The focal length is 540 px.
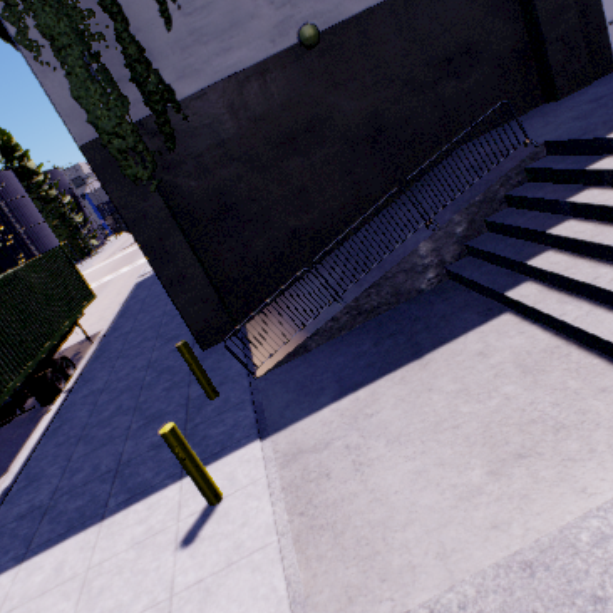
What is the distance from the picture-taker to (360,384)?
7817 mm

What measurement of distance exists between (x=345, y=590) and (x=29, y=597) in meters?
4.52

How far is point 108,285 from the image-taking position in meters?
35.8

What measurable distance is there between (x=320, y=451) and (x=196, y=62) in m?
8.77

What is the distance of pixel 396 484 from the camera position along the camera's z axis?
18.0ft

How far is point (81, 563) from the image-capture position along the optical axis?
6.81 metres

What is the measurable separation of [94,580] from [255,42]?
10380mm

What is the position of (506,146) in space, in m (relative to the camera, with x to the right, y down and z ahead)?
(4.00, -3.14, 10.71)

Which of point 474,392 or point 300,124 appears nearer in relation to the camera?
point 474,392

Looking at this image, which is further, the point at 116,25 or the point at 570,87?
the point at 570,87

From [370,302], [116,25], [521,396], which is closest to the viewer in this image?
[521,396]

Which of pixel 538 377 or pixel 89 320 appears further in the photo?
pixel 89 320

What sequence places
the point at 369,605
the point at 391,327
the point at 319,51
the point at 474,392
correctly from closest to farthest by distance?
the point at 369,605 → the point at 474,392 → the point at 391,327 → the point at 319,51

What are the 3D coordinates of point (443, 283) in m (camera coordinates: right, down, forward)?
(2.55, -0.39, 9.86)

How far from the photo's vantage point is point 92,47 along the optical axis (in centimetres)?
1127

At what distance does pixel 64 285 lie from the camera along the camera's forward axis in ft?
65.8

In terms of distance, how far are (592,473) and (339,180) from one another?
31.0ft

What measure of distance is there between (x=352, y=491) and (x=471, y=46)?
35.6 ft

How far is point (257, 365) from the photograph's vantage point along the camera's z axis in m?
9.90

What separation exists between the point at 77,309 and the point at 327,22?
44.4 ft

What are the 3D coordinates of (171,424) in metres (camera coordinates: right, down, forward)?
(-1.59, 1.42, 6.37)

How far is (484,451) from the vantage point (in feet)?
17.5

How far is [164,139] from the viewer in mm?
11855
